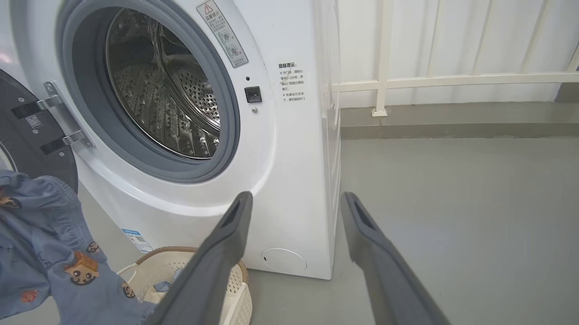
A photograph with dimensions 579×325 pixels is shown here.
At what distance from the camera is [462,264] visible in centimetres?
49.3

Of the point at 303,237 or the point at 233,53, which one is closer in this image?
the point at 233,53

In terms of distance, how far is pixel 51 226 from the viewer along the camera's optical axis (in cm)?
25.6

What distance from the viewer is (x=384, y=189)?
730 millimetres

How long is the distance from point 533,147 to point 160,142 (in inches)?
48.06

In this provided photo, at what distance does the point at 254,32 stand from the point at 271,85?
6.0cm

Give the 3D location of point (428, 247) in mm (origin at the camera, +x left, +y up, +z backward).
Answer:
(-342, -212, -541)

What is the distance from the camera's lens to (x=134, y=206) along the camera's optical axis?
49.6 cm

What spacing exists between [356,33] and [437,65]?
361mm

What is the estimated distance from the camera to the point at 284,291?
1.678 ft

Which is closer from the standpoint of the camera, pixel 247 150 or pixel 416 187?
pixel 247 150

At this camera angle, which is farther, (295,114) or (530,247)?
(530,247)

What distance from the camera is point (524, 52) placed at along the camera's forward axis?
2.662 ft

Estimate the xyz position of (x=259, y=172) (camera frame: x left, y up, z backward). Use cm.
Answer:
(5.0, -1.8, -37.1)

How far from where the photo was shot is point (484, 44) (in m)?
0.820

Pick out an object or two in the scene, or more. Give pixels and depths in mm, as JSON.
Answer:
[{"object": "white railing", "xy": [407, 81], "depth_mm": 934}]

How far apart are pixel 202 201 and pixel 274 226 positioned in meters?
0.160

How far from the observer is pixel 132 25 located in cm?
52.2
